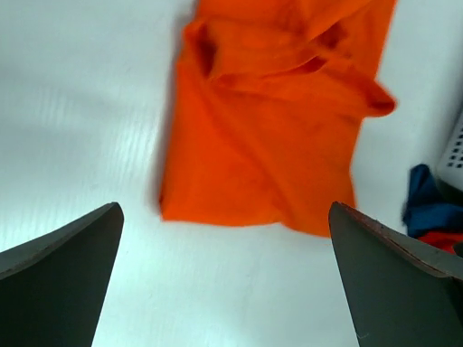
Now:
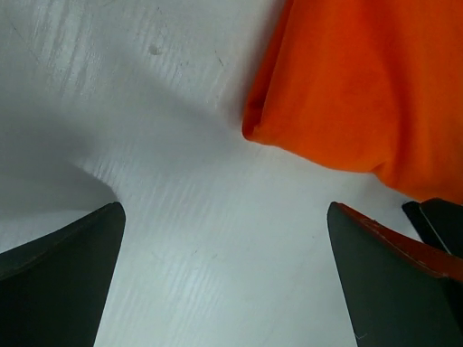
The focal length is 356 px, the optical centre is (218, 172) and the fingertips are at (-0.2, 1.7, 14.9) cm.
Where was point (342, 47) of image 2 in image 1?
[210, 157]
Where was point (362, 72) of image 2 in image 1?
[232, 166]
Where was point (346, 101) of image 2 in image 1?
[226, 185]
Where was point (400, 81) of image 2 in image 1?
[262, 165]
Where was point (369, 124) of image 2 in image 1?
[250, 195]
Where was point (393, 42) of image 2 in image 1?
[248, 144]
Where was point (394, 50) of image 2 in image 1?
[250, 149]
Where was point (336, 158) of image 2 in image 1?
[235, 220]
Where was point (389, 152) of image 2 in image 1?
[275, 208]
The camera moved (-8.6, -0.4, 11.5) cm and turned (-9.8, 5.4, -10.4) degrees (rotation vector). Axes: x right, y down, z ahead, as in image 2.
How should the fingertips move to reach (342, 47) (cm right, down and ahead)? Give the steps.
In image 1: (210, 157)
Lens distortion: small
With the camera's turn undone = (210, 157) rotated by (9.8, -5.4, 10.4) degrees = (184, 91)
Disparity in x = 184 - 342 = -158 px
Pixels from centre = 184 - 218 = -34 px
Depth = (focal length * move right - pixels from centre * move ahead) / disparity = (356 * (-8.6) - (-34) * 11.5) / (-158) = (-3061.6 - (-391)) / (-158) = -2670.6 / (-158) = 16.9 cm
Right of the camera = (x - centre x) * depth / focal length = (342 - 218) * 16.9 / 356 = 5.9 cm
Down from the camera = (y - centre y) * depth / focal length = (47 - 172) * 16.9 / 356 = -5.9 cm
From the fingertips = (right, down, depth) - fingertips = (5.9, -5.9, 16.9) - (-0.2, 1.7, 14.9) = (6.1, -7.6, 2.0) cm
Between the fingers? no
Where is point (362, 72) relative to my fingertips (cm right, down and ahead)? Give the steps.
In image 1: (232, 166)
Lens distortion: small
With the camera's turn undone = (232, 166) rotated by (9.8, -5.4, 10.4) degrees = (205, 104)
Disparity in x = 205 - 362 = -157 px
Pixels from centre = 205 - 218 = -13 px
Depth = (focal length * move right - pixels from centre * move ahead) / disparity = (356 * (-8.6) - (-13) * 11.5) / (-157) = (-3061.6 - (-149.5)) / (-157) = -2912.1 / (-157) = 18.5 cm
Right of the camera: about 7.6 cm
Down from the camera: about -5.3 cm
From the fingertips = (right, down, depth) - fingertips = (7.6, -5.3, 18.5) - (-0.2, 1.7, 14.9) = (7.8, -7.0, 3.6) cm
Between the fingers? no
